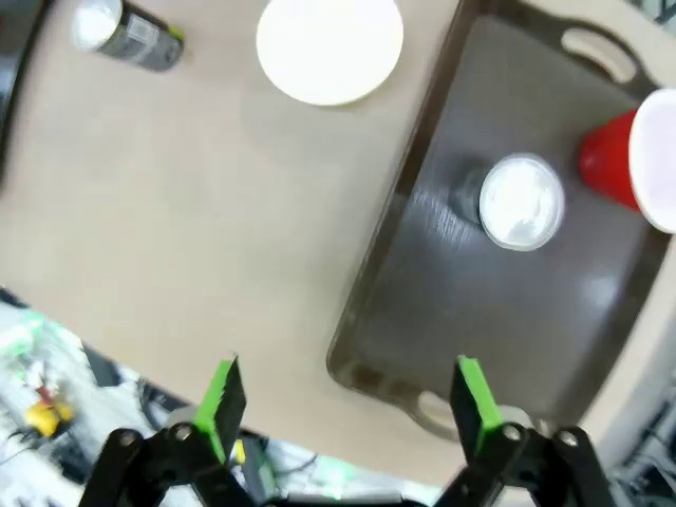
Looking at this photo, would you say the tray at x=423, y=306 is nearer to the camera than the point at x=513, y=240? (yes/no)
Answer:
no
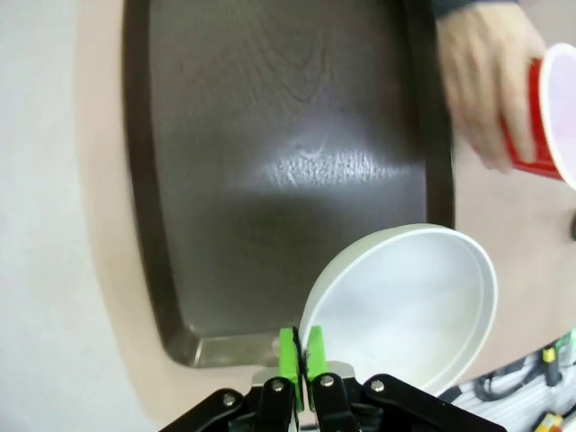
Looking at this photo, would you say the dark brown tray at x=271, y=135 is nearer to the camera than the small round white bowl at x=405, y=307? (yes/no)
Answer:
no
